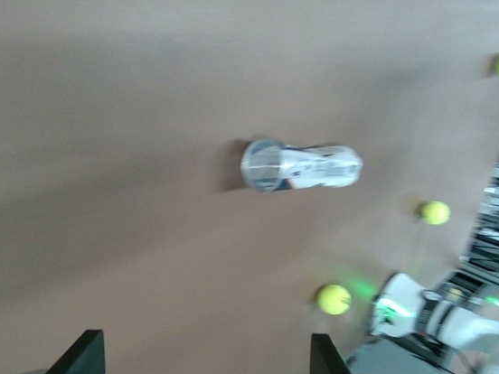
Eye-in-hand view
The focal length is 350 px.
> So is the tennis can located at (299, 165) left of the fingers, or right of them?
Right
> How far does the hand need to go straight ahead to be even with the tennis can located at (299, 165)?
~0.328 meters
